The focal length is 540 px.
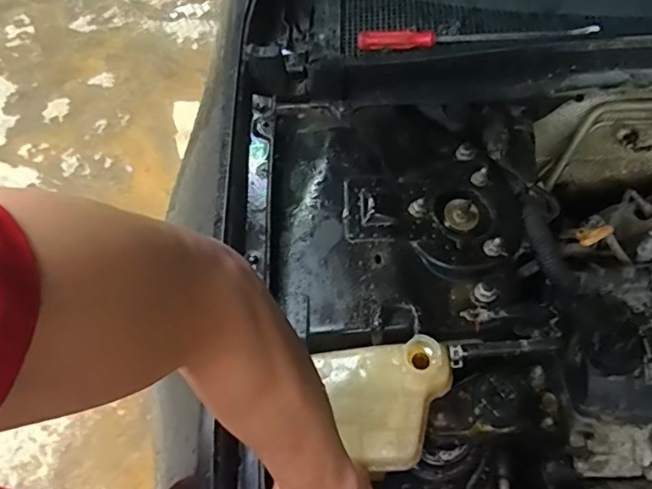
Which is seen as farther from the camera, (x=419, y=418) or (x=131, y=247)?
(x=419, y=418)

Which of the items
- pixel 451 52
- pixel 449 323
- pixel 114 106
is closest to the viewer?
pixel 449 323

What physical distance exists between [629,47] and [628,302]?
0.317m

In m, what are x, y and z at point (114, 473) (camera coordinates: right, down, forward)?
(-0.505, 0.547, 1.314)

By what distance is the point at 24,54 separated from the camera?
2.294 metres

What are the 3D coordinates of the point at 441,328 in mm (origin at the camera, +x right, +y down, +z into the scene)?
(129, 93, 601)

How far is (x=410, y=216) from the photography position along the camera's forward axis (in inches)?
25.25

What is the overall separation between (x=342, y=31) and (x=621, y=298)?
0.508m

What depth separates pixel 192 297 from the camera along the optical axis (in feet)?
0.881

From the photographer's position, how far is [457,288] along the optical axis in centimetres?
62.4

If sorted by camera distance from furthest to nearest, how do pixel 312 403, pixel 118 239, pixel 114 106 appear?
pixel 114 106 > pixel 312 403 > pixel 118 239

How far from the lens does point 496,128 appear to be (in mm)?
734

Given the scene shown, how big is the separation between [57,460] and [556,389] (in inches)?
47.67

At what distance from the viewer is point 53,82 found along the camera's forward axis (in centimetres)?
227.6

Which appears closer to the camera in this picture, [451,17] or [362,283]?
[362,283]

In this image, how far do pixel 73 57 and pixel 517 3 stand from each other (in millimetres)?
2094

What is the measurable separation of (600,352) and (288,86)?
0.505 metres

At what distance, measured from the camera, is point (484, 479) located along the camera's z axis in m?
0.703

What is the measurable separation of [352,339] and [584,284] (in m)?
0.289

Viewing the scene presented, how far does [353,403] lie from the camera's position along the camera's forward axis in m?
0.557

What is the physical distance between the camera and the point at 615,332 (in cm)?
59.2

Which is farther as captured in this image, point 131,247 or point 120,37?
point 120,37

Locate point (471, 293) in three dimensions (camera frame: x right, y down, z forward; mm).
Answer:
(167, 56, 620)
